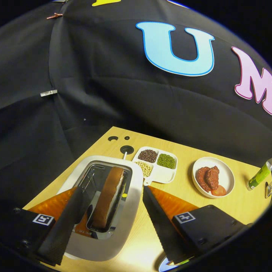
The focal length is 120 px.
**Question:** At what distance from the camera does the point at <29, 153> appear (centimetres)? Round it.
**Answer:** 47

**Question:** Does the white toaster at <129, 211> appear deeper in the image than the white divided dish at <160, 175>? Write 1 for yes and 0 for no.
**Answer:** 0

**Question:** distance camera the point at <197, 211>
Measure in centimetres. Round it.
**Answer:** 7

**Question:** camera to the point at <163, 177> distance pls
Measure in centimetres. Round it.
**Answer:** 38

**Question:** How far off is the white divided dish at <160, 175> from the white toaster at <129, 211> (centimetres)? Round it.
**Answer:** 26

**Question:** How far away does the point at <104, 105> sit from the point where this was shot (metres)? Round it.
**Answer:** 0.63

